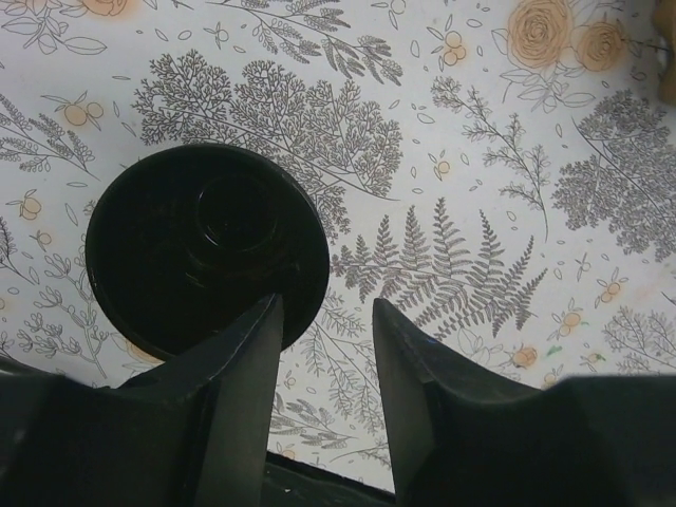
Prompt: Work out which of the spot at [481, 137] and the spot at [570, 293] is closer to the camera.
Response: the spot at [481, 137]

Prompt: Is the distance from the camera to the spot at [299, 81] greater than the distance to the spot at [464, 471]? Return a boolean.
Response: true

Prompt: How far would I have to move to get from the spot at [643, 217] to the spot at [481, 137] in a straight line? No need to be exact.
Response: about 14 centimeters

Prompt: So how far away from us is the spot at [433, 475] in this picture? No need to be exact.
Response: about 7 centimeters

